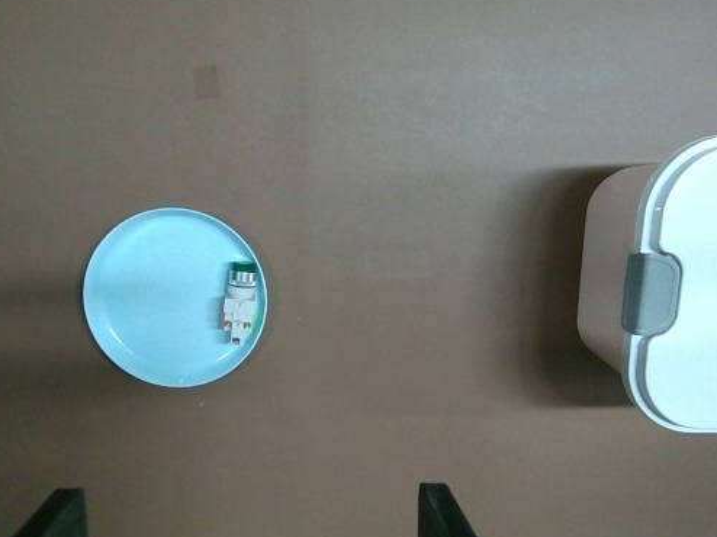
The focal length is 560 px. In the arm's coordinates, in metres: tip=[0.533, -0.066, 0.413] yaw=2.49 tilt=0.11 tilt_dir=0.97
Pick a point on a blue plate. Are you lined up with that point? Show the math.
Blue plate: at (156, 280)
Where the gripper would land: (278, 264)
Offset right in the picture ≈ -0.125 m
Offset up in the picture ≈ -0.014 m
Picture right, in the arm's axes = (cos(yaw), sin(yaw)) = (cos(2.49), sin(2.49)) = (-0.795, 0.606)
Picture up, in the arm's axes = (-sin(yaw), cos(yaw)) = (-0.606, -0.795)
Move = offset right × picture right + offset up × picture up = -0.125 × (-0.795, 0.606) + (-0.014) × (-0.606, -0.795) = (0.108, -0.065) m
Goal = tip + move = (0.533, -0.066) + (0.108, -0.065) = (0.641, -0.131) m
Distance to move = √(0.108² + (-0.065)²) = 0.126 m
Lined up (within 0.02 m)? 0.126 ≥ 0.02, so no
